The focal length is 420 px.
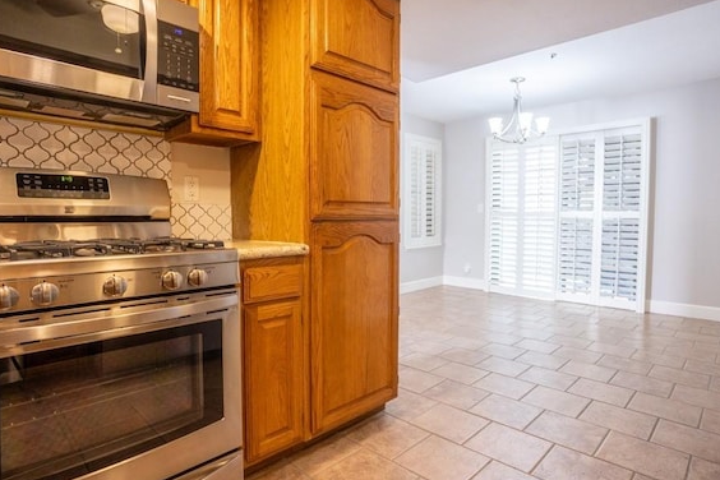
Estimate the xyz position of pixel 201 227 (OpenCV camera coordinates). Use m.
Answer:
(-0.80, -0.06, 2.13)

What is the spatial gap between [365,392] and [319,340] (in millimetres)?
461

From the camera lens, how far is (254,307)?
1.69 m

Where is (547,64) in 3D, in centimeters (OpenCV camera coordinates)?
(168, -158, 379)

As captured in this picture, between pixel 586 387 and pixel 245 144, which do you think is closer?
pixel 245 144

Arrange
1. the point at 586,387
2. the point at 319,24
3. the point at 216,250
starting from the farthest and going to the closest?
the point at 586,387 > the point at 319,24 > the point at 216,250

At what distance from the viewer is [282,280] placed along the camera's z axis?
1.77 m

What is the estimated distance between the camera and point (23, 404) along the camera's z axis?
1145mm

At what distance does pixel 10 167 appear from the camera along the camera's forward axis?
1.55 meters

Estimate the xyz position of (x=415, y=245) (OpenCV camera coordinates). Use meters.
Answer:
(0.78, 0.08, 5.94)

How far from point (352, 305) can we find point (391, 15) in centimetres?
151

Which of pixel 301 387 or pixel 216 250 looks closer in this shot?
pixel 216 250

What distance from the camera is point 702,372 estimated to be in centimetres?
298

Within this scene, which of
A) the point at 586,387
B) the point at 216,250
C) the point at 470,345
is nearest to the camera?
the point at 216,250

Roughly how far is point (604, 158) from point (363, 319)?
423 centimetres

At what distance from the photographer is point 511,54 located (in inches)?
118

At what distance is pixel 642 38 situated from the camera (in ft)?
10.6

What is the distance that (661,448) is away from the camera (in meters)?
2.00

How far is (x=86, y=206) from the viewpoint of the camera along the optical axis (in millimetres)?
1679

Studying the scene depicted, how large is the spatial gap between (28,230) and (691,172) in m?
5.55

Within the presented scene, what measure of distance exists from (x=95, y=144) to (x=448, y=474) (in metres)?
2.06

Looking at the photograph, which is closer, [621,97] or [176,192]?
[176,192]

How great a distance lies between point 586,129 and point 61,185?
17.2 ft
